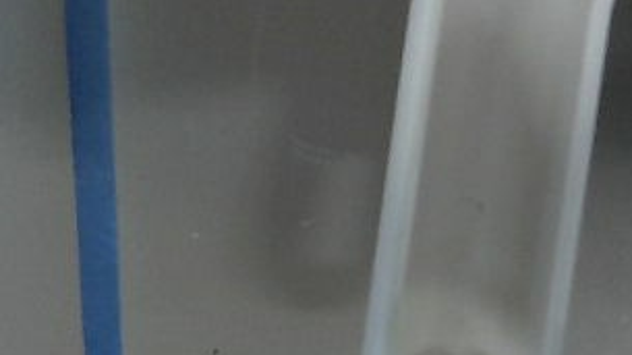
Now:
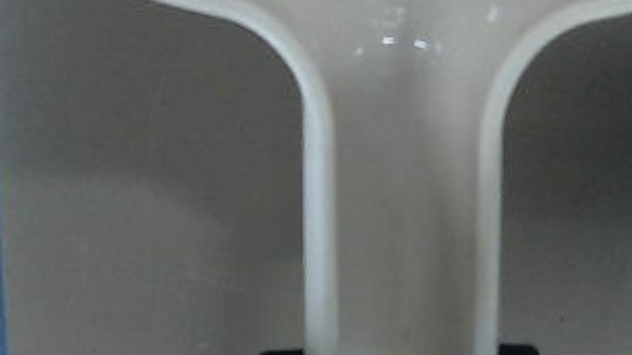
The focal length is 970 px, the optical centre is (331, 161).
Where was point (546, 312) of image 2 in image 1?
out of view
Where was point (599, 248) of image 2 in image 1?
out of view
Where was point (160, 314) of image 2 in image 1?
[264, 193]
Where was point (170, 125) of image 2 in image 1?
[276, 2]
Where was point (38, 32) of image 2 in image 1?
out of view
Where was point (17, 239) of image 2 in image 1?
[126, 118]
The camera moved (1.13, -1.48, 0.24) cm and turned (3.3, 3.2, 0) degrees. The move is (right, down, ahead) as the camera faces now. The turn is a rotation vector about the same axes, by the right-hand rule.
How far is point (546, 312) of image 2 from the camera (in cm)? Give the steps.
Match in image 1: out of view, so can't triangulate
Depth by eye ≈ 23.1 cm
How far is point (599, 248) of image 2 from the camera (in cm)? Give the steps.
Match in image 1: out of view, so can't triangulate
Depth by eye ≈ 22.7 cm
